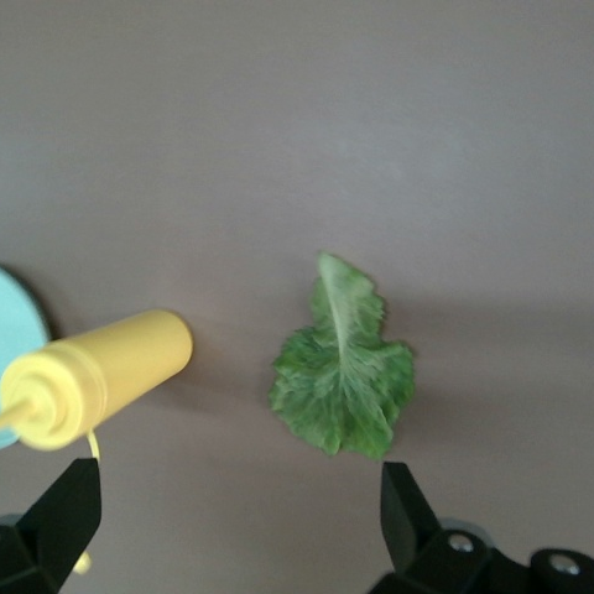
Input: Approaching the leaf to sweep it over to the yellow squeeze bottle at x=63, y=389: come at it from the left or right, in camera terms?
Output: right
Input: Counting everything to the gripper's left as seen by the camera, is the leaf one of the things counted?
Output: no
